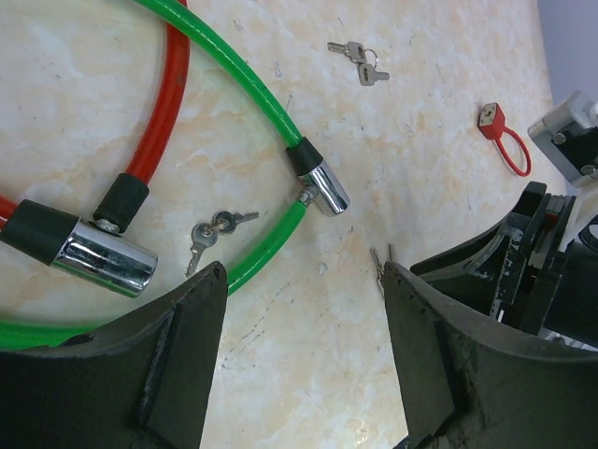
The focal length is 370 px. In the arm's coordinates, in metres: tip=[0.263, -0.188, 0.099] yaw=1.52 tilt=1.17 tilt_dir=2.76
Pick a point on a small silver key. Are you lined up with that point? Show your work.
Small silver key: pixel (204, 238)
Going straight down, the gripper lands at: (218, 278)
Error right in the image ≈ -0.011 m
Error up in the image ≈ 0.022 m
Image right, in the arm's axes = (cos(yaw), sin(yaw)) = (cos(1.52), sin(1.52)) = (0.051, 0.999)
Image up, in the arm's axes = (-sin(yaw), cos(yaw)) = (-0.999, 0.051)
Move = error right × image right + error up × image up = -0.011 × (0.051, 0.999) + 0.022 × (-0.999, 0.051) = (-0.023, -0.010) m
Target = tip + move = (0.263, -0.188) + (-0.023, -0.010) = (0.240, -0.198) m
Distance to move = √((-0.023)² + (-0.010)²) = 0.025 m
Lined up (within 0.02 m)? 0.025 ≥ 0.02, so no
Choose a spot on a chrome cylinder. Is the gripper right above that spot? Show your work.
Chrome cylinder: pixel (92, 254)
Going straight down, the gripper lands at: (218, 278)
Error right in the image ≈ -0.070 m
Error up in the image ≈ 0.007 m
Image right, in the arm's axes = (cos(yaw), sin(yaw)) = (cos(1.52), sin(1.52)) = (0.051, 0.999)
Image up, in the arm's axes = (-sin(yaw), cos(yaw)) = (-0.999, 0.051)
Move = error right × image right + error up × image up = -0.070 × (0.051, 0.999) + 0.007 × (-0.999, 0.051) = (-0.011, -0.070) m
Target = tip + move = (0.263, -0.188) + (-0.011, -0.070) = (0.252, -0.258) m
Distance to move = √((-0.011)² + (-0.070)²) = 0.071 m
Lined up (within 0.02 m)? 0.071 ≥ 0.02, so no
